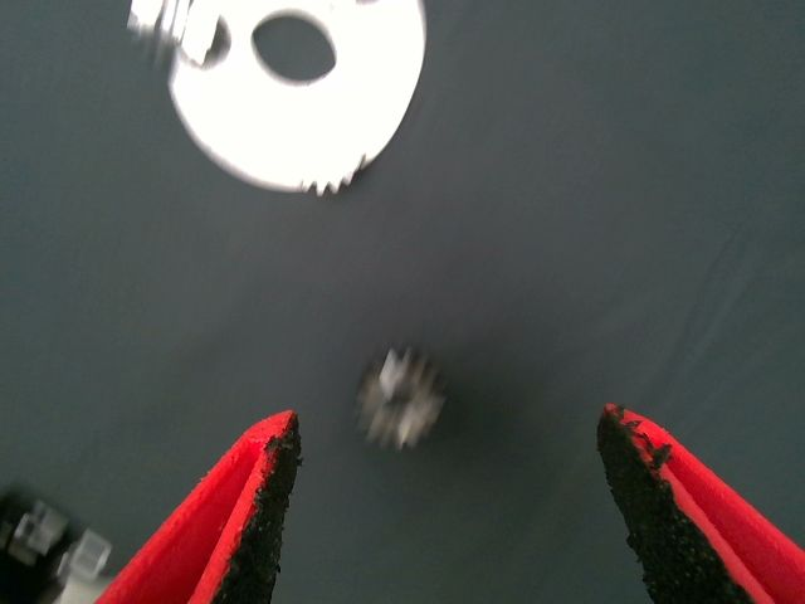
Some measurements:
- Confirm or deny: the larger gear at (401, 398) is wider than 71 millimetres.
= no
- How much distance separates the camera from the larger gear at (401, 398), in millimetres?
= 294
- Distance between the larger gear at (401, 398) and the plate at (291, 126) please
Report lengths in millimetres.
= 170
